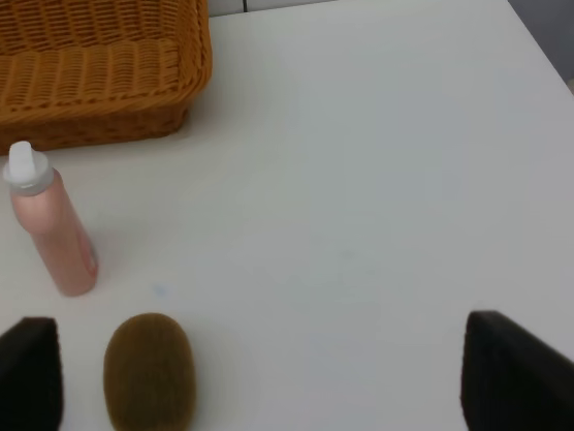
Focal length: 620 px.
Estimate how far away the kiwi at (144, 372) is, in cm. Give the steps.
Physical size: about 5.4 cm
Edges: (103, 372), (195, 372)
Size in the image = 195 - 103 = 92 px
Distance from the camera = focal length * physical size / size in the image = 620 * 5.4 / 92 = 36.4 cm
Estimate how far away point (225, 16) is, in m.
0.658
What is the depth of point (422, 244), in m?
0.448
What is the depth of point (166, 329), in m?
0.387
